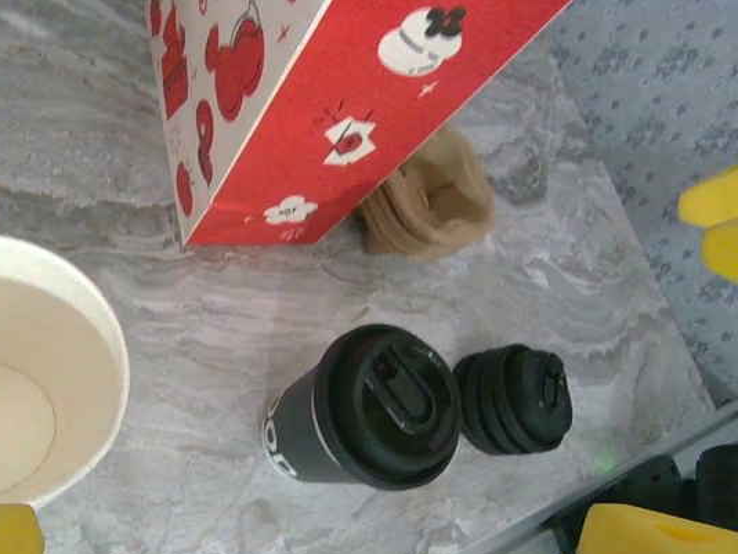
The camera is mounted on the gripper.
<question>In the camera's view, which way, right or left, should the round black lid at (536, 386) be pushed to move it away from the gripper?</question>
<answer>right</answer>
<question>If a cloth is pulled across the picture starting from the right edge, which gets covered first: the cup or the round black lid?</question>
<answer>the round black lid</answer>
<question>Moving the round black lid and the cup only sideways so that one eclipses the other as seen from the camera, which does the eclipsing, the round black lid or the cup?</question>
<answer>the cup</answer>
